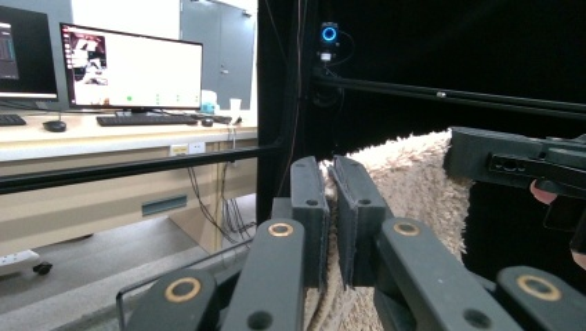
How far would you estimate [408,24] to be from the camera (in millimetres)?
1084

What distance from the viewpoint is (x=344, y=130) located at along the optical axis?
4.493 feet

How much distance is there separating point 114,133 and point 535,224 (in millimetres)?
1519

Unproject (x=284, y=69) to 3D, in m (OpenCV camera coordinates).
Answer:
(-0.036, -0.426, 1.333)

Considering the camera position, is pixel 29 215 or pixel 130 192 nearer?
pixel 29 215

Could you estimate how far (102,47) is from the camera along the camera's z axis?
1353 mm

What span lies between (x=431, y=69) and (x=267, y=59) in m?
0.656

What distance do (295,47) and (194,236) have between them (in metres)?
1.231

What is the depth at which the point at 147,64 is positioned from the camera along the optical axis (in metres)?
1.481

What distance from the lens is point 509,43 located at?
87.0cm

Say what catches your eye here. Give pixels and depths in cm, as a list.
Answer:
- towel [415, 186]: 16.3 cm

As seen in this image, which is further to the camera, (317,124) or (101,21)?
(101,21)

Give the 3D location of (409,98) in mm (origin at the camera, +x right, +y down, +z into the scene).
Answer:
(440, -249, 1115)

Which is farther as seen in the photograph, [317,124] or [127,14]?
[127,14]

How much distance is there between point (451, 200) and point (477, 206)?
1001mm

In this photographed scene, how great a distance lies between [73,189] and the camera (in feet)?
3.752

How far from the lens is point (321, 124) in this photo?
1.423 metres

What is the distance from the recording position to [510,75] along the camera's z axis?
877 mm
